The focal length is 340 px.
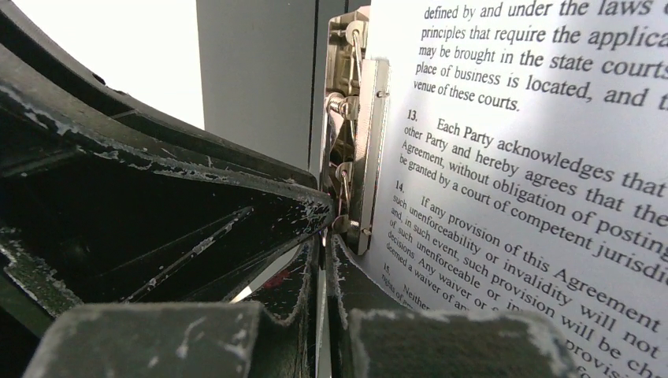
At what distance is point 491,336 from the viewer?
0.032m

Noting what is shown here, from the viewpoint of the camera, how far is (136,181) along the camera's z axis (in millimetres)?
78

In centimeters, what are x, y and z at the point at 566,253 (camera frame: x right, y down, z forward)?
(4.7, 1.2, 6.7)

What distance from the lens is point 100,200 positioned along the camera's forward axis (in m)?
0.075

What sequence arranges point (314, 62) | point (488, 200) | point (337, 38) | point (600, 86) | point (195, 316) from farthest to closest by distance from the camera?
point (314, 62)
point (337, 38)
point (488, 200)
point (600, 86)
point (195, 316)

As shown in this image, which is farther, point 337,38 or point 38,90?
point 337,38

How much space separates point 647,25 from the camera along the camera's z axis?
2.08 inches

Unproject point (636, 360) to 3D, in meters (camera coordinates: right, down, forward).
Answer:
(0.054, 0.030, 0.060)

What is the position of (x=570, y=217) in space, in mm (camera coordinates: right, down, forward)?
(46, 5, 66)

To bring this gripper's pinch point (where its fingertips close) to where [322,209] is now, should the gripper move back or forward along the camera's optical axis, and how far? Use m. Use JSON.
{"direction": "back", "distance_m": 0.025}

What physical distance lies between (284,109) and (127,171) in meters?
0.111

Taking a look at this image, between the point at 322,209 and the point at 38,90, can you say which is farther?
the point at 322,209

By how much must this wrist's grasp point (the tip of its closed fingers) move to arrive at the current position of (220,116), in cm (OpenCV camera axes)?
(-9.3, -8.4, 14.0)

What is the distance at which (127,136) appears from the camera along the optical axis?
0.255 ft

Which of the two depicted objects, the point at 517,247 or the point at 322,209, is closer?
the point at 517,247

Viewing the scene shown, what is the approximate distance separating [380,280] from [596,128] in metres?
0.078

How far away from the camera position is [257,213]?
0.105 metres

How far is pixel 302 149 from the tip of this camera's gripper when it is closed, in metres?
0.045

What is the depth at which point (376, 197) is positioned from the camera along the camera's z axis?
11.4 centimetres

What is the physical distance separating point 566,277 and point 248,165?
0.093 m

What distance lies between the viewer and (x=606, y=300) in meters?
0.063

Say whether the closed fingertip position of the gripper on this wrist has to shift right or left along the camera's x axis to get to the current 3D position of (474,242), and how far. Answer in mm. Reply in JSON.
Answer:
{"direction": "right", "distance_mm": 39}

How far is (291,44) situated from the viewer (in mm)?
160

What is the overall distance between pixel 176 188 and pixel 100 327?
0.058 meters

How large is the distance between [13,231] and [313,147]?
0.354 feet

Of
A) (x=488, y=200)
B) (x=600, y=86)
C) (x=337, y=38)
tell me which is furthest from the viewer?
(x=337, y=38)

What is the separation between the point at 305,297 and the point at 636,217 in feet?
0.214
